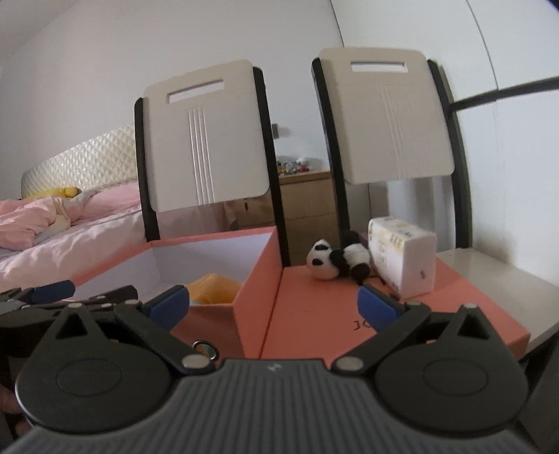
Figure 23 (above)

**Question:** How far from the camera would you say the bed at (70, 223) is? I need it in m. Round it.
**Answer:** ~0.89 m.

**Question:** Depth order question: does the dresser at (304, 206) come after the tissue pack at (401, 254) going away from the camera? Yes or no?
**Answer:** Yes.

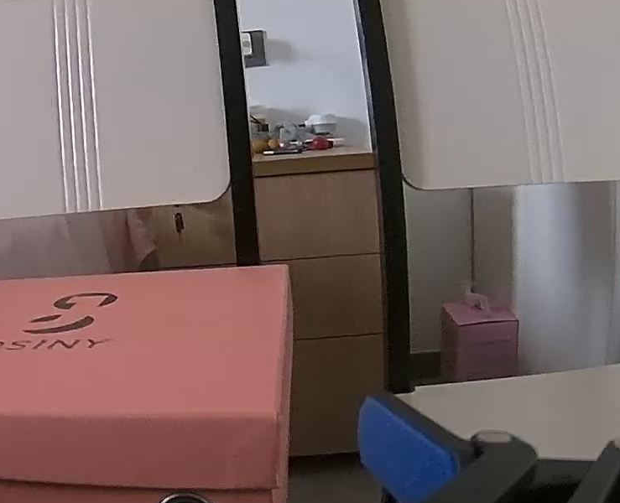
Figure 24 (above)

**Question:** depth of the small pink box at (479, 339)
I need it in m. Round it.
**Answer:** ~1.22 m.

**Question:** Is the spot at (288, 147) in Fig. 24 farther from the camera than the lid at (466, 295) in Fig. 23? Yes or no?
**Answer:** Yes.

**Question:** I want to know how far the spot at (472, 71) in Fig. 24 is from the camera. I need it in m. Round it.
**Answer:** ~0.56 m.

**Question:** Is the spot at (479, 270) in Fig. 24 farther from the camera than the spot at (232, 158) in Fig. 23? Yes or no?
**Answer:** Yes.

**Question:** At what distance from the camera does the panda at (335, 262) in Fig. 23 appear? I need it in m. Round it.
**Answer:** ~0.40 m.

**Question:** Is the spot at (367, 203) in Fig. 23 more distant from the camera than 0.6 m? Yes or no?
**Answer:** Yes.

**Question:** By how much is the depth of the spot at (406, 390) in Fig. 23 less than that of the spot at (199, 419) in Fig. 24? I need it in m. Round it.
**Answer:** 0.20 m.

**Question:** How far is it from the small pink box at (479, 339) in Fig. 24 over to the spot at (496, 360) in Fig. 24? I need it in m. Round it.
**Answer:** ~0.06 m.

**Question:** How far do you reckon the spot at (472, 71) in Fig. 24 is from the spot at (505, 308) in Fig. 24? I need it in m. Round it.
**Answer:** ~0.80 m.

